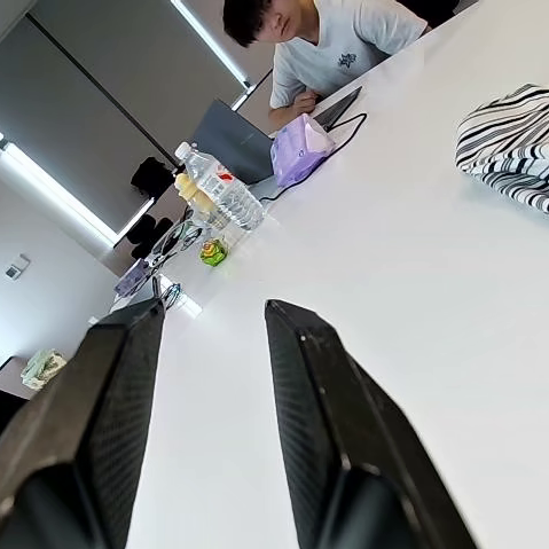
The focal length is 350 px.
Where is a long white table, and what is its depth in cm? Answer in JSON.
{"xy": [406, 298], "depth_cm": 27.9}
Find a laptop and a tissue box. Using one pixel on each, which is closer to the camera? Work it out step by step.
Laptop: pixel (233, 136), depth ≈ 86.2 cm
Tissue box: pixel (302, 144), depth ≈ 71.7 cm
Depths: 71.7 < 86.2
Closer to the camera: tissue box
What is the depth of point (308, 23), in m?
0.985
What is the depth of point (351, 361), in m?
0.067
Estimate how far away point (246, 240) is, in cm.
75.6
